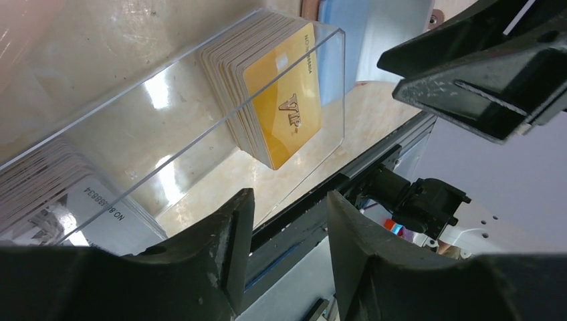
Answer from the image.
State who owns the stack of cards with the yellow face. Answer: Can't tell from the photo.
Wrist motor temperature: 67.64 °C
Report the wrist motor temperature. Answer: 67.64 °C
side-to-side offset of the credit cards at (280, 100) from fingertips
Answer in a sentence. Answer: The side offset from the fingertips to the credit cards at (280, 100) works out to 0.5 centimetres left.
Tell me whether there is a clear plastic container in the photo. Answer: Yes, there is a clear plastic container in view.
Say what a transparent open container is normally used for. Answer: Holding and organizing small items.
What is the remaining forward travel for the fingers to reach the credit cards at (280, 100)? Answer in a sentence. Answer: For the fingertips to be even with the credit cards at (280, 100), the arm must advance 5.9 centimetres.
